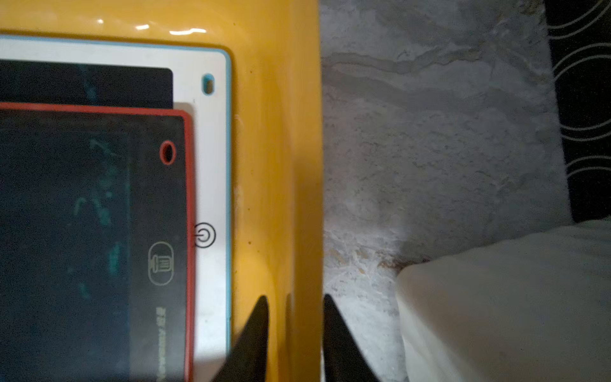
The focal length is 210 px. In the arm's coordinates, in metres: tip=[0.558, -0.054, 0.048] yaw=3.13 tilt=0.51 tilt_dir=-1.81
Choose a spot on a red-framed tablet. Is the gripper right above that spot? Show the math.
Red-framed tablet: at (82, 231)
Spot straight below the gripper: (293, 288)
Error right in the image ≈ -0.100 m
Error up in the image ≈ 0.031 m
Image right, in the arm's axes = (cos(yaw), sin(yaw)) = (cos(3.13), sin(3.13)) = (-1.000, 0.012)
Image up, in the arm's axes = (-sin(yaw), cos(yaw)) = (-0.012, -1.000)
Move = error right × image right + error up × image up = -0.100 × (-1.000, 0.012) + 0.031 × (-0.012, -1.000) = (0.100, -0.032) m
New position = tip + move = (0.558, -0.054) + (0.100, -0.032) = (0.658, -0.086) m
Length of the move = √(0.100² + (-0.032)²) = 0.105 m
Lined up (within 0.02 m)? 0.105 ≥ 0.02, so no
